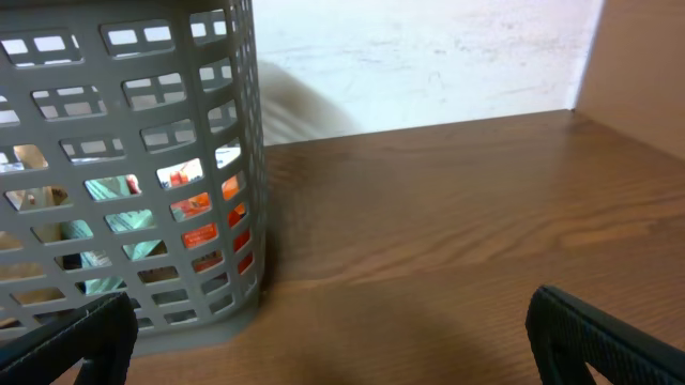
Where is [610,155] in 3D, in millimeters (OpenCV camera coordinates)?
(399, -52, 505)

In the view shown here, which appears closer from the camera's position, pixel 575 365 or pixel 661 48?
pixel 575 365

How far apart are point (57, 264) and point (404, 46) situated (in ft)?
1.756

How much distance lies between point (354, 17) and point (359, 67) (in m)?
0.076

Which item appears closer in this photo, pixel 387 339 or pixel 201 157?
pixel 201 157

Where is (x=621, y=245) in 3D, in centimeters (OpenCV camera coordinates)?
(28.6, 5.5, 34.9)

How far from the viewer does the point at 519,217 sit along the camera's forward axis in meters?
0.399

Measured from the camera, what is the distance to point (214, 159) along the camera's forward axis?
19.3 centimetres

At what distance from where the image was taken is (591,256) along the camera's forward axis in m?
0.339

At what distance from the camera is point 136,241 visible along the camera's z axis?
0.199m

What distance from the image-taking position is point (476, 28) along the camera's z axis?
56.9cm

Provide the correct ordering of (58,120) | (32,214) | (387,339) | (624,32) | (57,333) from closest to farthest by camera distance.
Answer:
(57,333) < (58,120) < (32,214) < (387,339) < (624,32)

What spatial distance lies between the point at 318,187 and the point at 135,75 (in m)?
0.347

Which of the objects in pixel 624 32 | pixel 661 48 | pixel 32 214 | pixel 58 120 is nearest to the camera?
pixel 58 120

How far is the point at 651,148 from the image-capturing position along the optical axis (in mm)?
516

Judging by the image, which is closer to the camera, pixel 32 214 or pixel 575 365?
pixel 575 365

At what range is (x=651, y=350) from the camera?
6.0 centimetres

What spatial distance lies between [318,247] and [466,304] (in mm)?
159

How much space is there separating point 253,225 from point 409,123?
1.500 feet

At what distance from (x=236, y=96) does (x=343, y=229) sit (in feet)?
0.780

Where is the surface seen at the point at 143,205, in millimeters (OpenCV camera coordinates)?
(-106, 8, 187)

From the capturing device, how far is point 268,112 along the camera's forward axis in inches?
23.43

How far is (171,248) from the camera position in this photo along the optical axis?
207 mm
